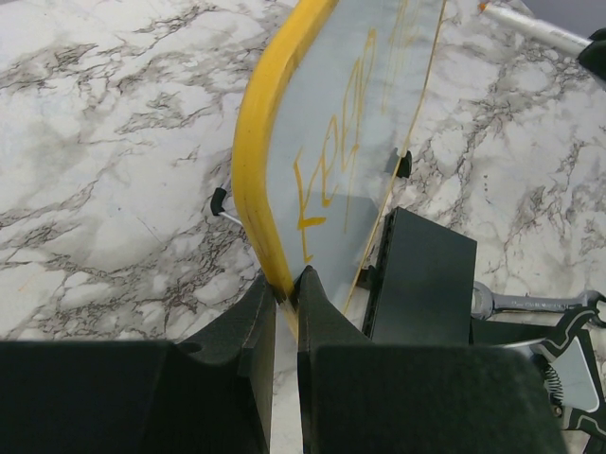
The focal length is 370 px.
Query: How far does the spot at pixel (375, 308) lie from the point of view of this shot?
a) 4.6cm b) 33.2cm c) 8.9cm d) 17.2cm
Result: b
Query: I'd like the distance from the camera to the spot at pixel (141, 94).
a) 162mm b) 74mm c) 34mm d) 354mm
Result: d
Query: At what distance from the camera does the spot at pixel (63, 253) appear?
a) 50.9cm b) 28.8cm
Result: b
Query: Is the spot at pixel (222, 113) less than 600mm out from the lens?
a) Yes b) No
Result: a
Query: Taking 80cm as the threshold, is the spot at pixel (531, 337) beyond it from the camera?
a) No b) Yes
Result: a
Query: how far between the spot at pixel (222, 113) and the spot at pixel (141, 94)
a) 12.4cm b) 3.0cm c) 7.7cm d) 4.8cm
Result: c
